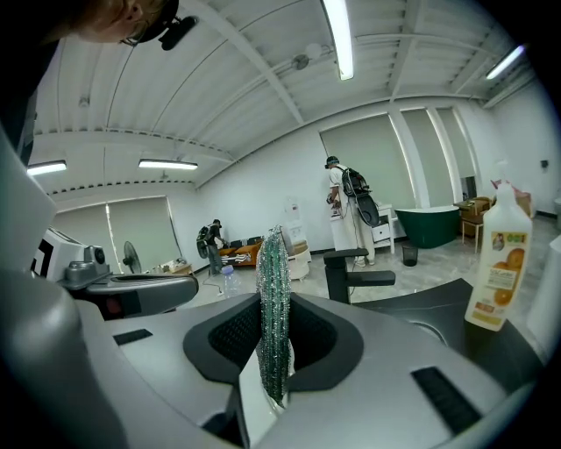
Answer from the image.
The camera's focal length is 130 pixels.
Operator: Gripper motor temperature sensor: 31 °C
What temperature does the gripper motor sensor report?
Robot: 31 °C
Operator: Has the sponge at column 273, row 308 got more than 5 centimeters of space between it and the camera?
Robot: Yes.
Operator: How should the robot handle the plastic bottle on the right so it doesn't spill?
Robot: Keep it upright and grip gently
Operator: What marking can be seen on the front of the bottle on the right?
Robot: Its label has pictures of round orange fruit.
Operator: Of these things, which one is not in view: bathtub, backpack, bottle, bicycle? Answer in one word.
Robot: Bicycle
